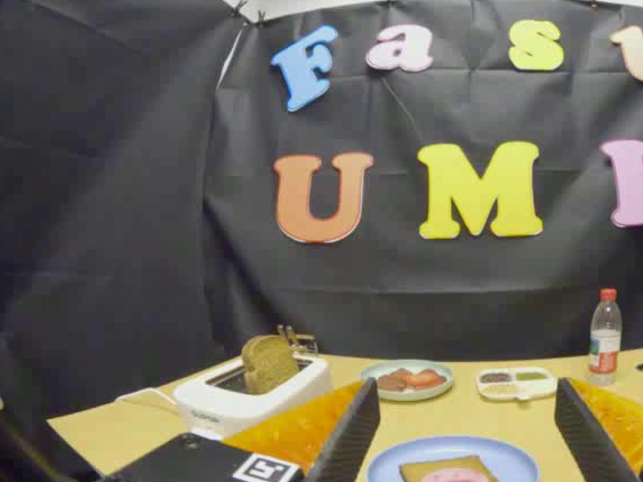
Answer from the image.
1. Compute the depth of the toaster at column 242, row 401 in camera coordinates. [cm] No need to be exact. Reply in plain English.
From where the picture was taken, the toaster at column 242, row 401 is about 34 centimeters away.
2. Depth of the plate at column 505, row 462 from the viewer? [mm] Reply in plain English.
Looking through the camera, the plate at column 505, row 462 is about 348 millimeters away.
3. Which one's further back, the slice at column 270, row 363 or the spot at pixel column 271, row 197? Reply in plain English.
Out of the slice at column 270, row 363 and the spot at pixel column 271, row 197, the one further from the camera is the spot at pixel column 271, row 197.
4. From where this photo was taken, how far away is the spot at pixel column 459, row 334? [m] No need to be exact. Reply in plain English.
The camera is separated from the spot at pixel column 459, row 334 by 0.95 meters.
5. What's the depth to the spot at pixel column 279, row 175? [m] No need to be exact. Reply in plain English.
The spot at pixel column 279, row 175 sits 1.18 meters from the camera.
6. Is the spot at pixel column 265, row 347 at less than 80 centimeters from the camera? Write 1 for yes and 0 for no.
1
